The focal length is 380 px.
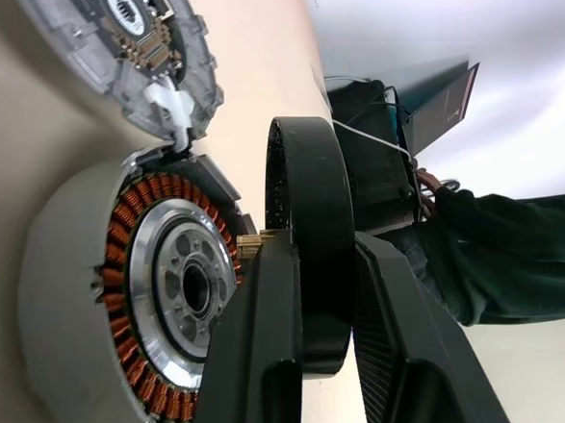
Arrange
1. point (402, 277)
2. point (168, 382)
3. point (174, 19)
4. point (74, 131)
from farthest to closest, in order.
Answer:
point (174, 19) > point (74, 131) > point (168, 382) > point (402, 277)

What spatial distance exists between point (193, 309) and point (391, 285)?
0.07 meters

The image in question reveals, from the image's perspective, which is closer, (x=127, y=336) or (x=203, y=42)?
(x=127, y=336)

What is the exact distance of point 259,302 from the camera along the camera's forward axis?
0.07m

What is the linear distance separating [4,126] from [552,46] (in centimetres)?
109.1

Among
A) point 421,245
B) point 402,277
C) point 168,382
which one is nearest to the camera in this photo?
point 402,277

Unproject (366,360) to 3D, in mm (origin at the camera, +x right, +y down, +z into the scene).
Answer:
(16, 29, 73)

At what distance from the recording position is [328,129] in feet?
0.35

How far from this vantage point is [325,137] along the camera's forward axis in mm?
102

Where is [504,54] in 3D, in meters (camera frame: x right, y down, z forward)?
(0.519, -0.368, 0.868)

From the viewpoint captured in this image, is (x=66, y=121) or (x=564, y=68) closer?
(x=66, y=121)

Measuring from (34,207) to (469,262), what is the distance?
2.891 ft

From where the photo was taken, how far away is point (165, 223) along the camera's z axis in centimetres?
11.4

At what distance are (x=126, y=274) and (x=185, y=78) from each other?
0.261ft

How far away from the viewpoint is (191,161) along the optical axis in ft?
0.44

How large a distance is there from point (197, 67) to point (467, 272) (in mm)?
828

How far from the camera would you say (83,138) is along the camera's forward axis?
12.1 centimetres

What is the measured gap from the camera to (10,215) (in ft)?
0.30

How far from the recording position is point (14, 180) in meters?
0.10

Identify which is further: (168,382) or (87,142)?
(87,142)

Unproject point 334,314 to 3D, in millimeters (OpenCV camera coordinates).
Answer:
(12, 24, 88)

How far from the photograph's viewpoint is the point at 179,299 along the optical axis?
11.0 cm
